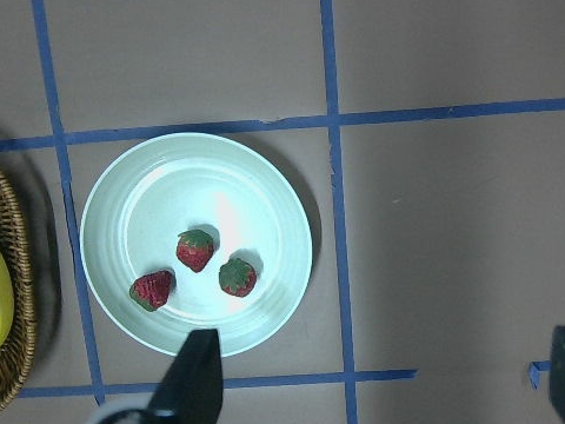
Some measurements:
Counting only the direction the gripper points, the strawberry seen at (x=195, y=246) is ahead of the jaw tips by 29.1 cm.
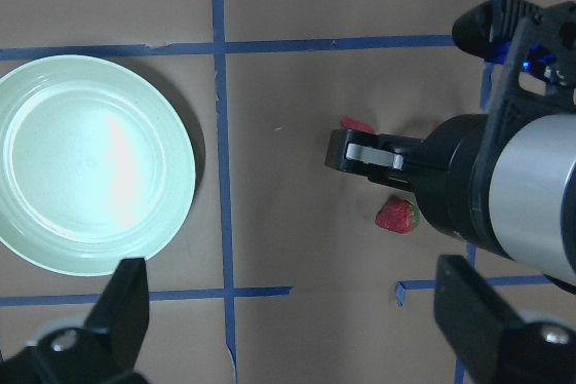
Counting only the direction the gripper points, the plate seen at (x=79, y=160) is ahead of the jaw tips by 27.5 cm.
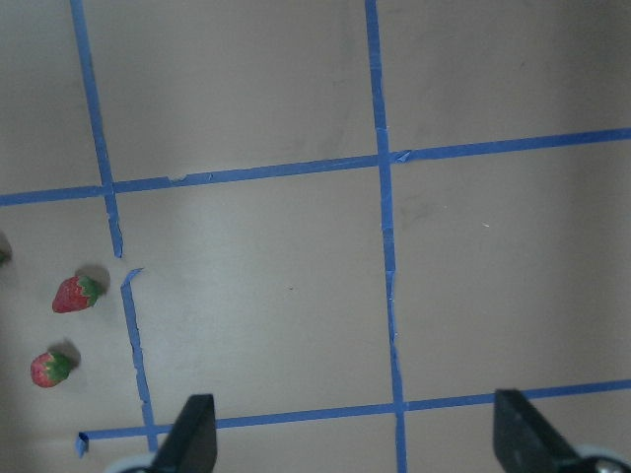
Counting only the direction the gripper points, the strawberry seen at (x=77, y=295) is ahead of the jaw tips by 23.2 cm.
